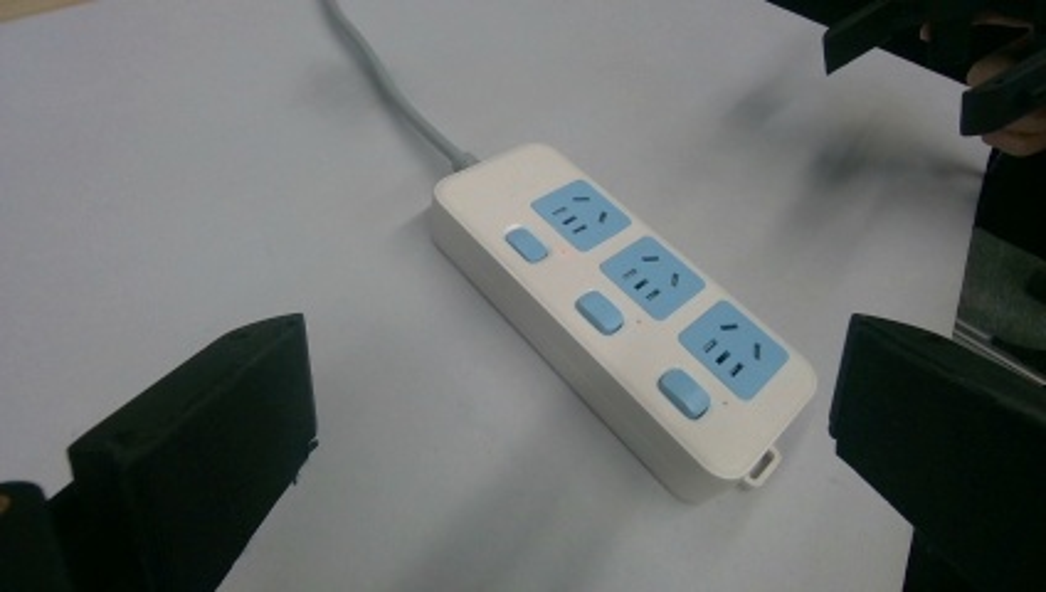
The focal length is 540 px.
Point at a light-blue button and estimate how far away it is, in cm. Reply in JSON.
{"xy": [677, 386], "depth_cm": 18.7}
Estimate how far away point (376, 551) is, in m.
0.169
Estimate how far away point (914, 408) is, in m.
0.073
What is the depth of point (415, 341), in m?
0.216
